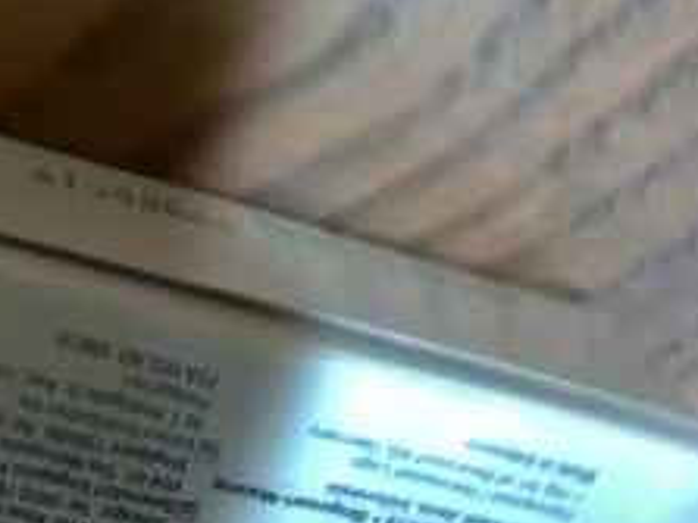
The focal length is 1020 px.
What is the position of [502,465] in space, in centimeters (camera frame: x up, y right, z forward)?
(-1.5, 1.1, 7.9)

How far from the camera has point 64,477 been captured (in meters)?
0.07

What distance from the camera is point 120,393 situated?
7.2 cm

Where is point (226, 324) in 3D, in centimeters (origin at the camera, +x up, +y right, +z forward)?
(-0.4, -0.9, 7.3)

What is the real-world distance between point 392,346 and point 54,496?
0.091ft

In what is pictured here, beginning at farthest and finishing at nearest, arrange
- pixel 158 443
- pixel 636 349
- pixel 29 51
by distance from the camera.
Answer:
pixel 636 349, pixel 29 51, pixel 158 443

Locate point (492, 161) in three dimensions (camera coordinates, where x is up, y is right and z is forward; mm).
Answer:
(10, 14, 110)

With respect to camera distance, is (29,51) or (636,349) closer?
(29,51)

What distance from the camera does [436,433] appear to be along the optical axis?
7.7 centimetres

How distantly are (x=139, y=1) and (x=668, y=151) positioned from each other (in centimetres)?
5.7

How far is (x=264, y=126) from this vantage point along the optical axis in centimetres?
10.5

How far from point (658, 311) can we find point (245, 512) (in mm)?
61

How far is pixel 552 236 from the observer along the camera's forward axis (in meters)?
0.11

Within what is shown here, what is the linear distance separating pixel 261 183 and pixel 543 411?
0.04 metres

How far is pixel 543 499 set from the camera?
0.08 meters

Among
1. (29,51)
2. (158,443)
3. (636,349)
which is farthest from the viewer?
(636,349)

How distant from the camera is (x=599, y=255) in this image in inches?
4.55

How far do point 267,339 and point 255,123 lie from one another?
3.7cm

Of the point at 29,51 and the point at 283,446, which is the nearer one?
the point at 283,446

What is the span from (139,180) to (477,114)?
0.116 ft

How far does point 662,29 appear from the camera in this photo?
0.354 ft

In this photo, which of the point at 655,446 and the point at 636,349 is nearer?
the point at 655,446

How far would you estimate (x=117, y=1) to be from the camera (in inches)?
3.87
